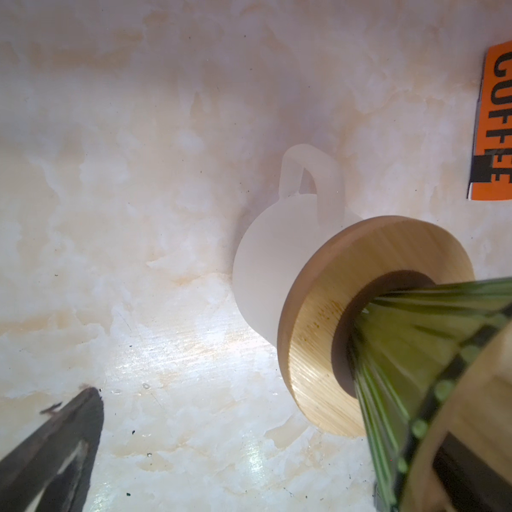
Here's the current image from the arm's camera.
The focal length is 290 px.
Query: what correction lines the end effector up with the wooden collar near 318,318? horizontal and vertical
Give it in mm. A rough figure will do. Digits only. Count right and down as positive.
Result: 34, -11
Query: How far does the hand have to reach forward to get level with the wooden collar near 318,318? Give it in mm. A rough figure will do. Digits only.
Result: 28
